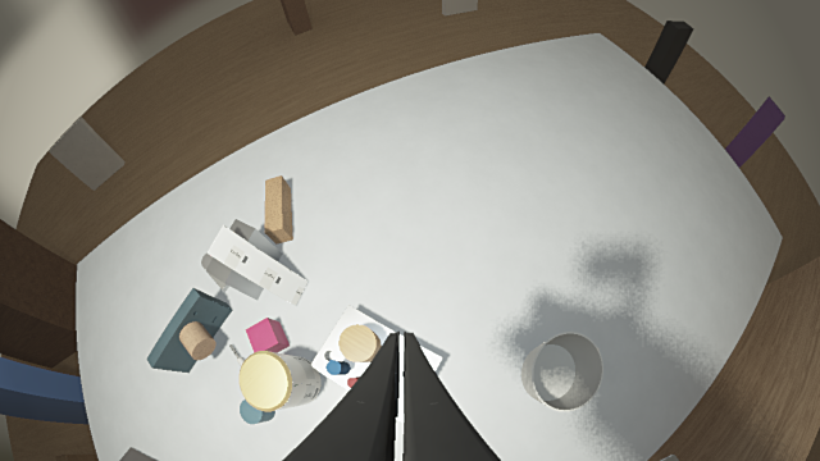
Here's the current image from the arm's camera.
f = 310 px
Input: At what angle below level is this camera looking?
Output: 64°
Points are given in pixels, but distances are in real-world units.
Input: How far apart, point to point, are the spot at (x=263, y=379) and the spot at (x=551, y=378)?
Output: 38.2 cm
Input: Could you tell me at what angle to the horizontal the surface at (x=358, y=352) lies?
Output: 0°
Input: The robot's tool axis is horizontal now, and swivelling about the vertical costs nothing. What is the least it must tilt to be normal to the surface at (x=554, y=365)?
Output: 90°
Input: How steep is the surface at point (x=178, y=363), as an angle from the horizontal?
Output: 90°
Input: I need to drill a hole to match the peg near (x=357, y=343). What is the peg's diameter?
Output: 4.6 cm
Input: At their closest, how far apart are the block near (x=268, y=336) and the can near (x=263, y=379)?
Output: 1.7 cm
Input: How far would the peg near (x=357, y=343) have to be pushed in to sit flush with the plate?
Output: 4.3 cm
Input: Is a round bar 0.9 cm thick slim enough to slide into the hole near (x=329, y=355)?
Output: yes
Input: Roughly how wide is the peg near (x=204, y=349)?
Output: 4.6 cm
